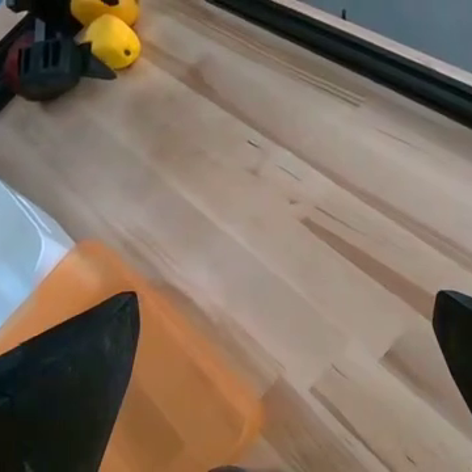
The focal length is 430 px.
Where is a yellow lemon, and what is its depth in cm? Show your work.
Pixel: (112, 38)
Edges: (97, 56), (127, 27)
Size in pixels = √((127 − 97)² + (56 − 27)²) = 42 px
Real size ≈ 4.5 cm
Distance from the camera = focal length × real size / size in pixels = 430 × 4.5 / 42 = 46.1 cm
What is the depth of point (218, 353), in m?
0.322
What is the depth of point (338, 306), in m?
0.308
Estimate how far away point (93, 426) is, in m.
0.081
